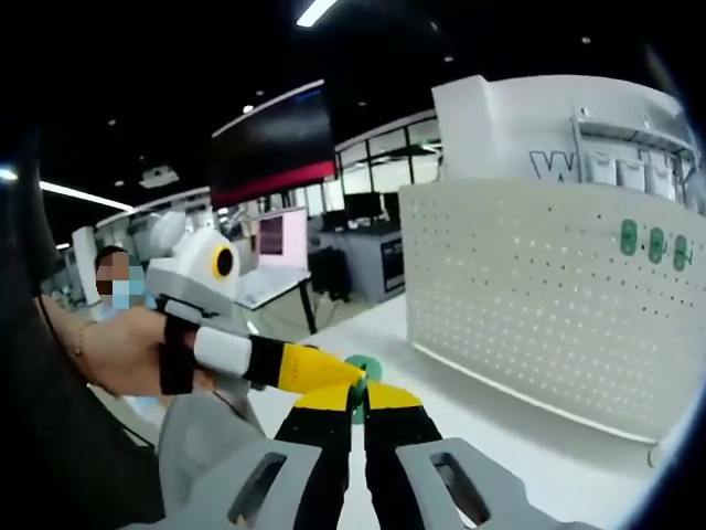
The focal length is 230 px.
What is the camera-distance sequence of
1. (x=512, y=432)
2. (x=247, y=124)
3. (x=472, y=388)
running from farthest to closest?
1. (x=247, y=124)
2. (x=472, y=388)
3. (x=512, y=432)

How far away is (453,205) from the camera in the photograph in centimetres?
35.9

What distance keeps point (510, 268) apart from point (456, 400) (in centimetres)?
25.3

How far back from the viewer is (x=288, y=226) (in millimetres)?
852

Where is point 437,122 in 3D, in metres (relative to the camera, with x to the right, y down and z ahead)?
(1.314, -2.493, 3.097)

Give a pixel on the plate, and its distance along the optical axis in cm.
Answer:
(531, 293), 28.1 cm

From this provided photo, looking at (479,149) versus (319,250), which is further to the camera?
(319,250)

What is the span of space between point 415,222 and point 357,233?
226.3cm

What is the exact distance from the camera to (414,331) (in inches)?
20.97

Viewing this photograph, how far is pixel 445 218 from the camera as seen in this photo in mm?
382

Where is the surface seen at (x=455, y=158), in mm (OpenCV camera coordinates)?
(1158, -1368, 2365)

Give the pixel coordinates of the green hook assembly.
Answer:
[372,366]

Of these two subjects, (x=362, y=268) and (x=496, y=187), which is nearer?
(x=496, y=187)

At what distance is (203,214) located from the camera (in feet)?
15.44

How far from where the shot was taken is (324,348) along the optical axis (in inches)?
23.12

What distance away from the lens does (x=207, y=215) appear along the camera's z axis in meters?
4.76

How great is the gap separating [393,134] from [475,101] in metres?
2.19

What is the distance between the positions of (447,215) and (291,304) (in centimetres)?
273.5

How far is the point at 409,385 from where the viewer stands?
1.386ft
